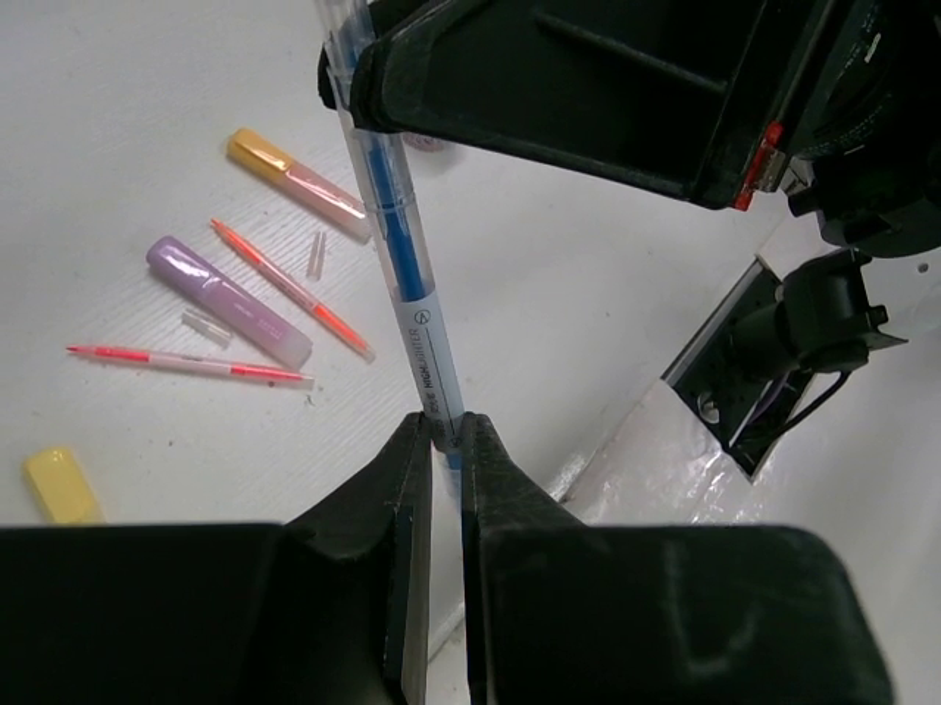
- What's the biggest dimension of the purple marker?
- 12.0 cm
- Would you mind estimating how wide the purple marker is?
- 2.4 cm
- Determine whether the blue pen at 377,154 or the orange pen at 250,253 is closer to the camera.
- the blue pen
- Need depth of the purple marker from the camera.
- 36.9 cm
